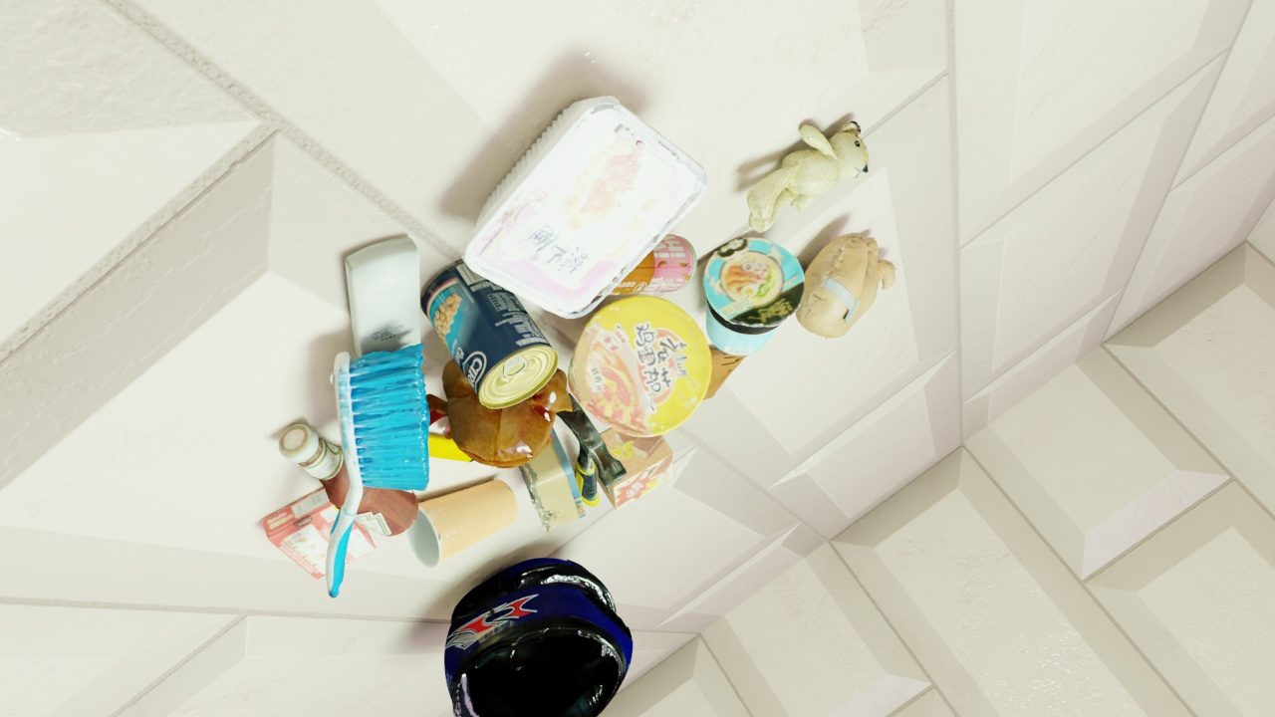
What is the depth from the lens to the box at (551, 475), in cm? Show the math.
Edge pixels: (551, 434), (584, 515)
Physical size parallel to the image plane: about 10.7 cm
Apparent size = sqrt((584 - 551)^2 + (515 - 434)^2) = 87 px
Focal length: about 910 px
Distance = focal length * physical size / apparent size = 910 * 10.7 / 87 = 111.9 cm
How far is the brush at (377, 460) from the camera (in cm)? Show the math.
Edge pixels: (345, 353), (336, 597)
Physical size parallel to the image plane: about 22.4 cm
Apparent size = sqrt((345 - 336)^2 + (597 - 353)^2) = 244 px
Distance = focal length * physical size / apparent size = 910 * 22.4 / 244 = 83.5 cm
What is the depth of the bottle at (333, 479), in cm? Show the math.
Edge pixels: (277, 435), (411, 525)
Physical size parallel to the image plane: about 16.0 cm
Apparent size = sqrt((411 - 277)^2 + (525 - 435)^2) = 161 px
Distance = focal length * physical size / apparent size = 910 * 16.0 / 161 = 90.4 cm
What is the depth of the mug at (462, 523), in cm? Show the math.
Edge pixels: (410, 543), (512, 490)
Physical size parallel to the image plane: about 14.0 cm
Apparent size = sqrt((512 - 410)^2 + (543 - 490)^2) = 115 px
Distance = focal length * physical size / apparent size = 910 * 14.0 / 115 = 110.8 cm
